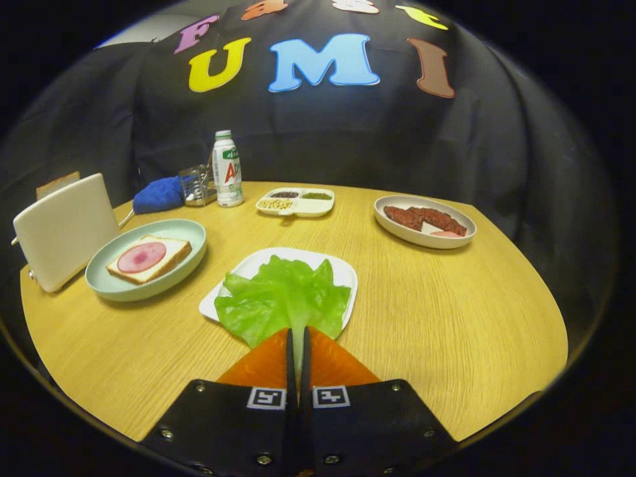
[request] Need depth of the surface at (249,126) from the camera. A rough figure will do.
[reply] 60 centimeters
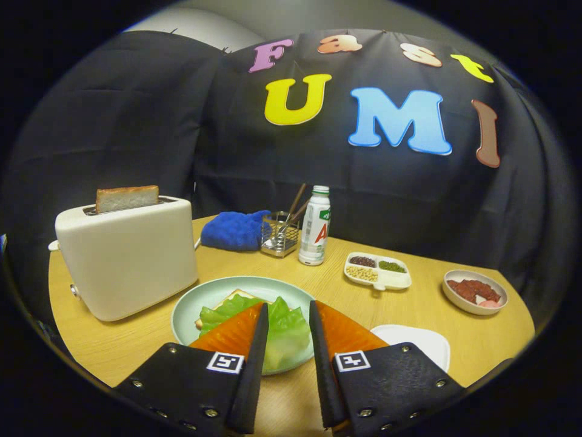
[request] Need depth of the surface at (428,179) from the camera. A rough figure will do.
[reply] 49 centimeters
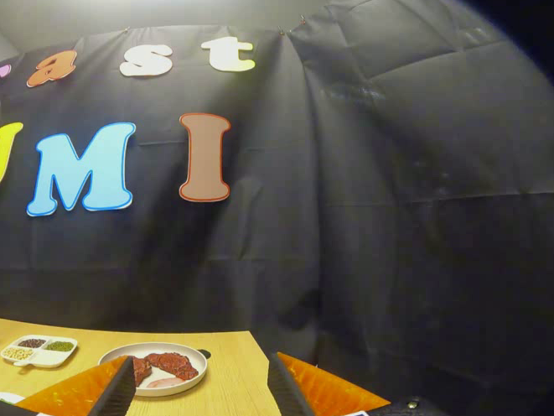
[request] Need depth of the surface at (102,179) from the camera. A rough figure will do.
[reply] 58 centimeters
